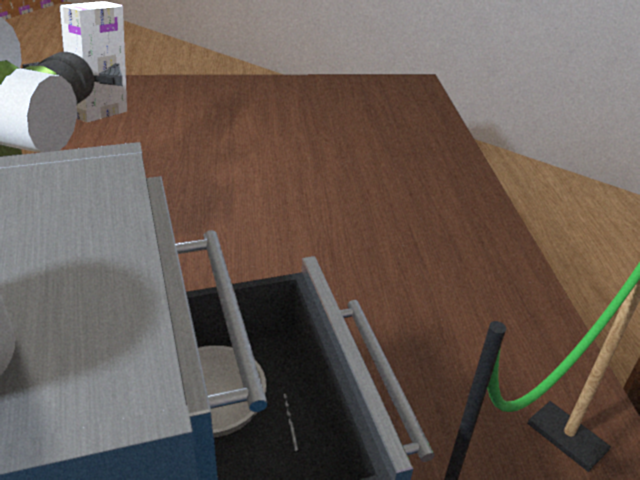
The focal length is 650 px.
> Measure how far the surface at 582,365 and the box at 100,50 are from each other. Give it in m. Reply in plain English.
Around 0.924 m, point to point.
> Depth reading at the box at 100,50? Give it in m. Reply in plain English.
Estimated at 1.025 m.
> Does the surface at 556,441 lie farther from the camera than the surface at 597,270?
No
> closer to camera: the surface at 8,26 or the surface at 429,274? Reply in plain English.
The surface at 8,26 sits closer.
> Distance of the surface at 597,270 relative to the surface at 429,274? Give it in m. Reply in plain English.
About 1.537 m.
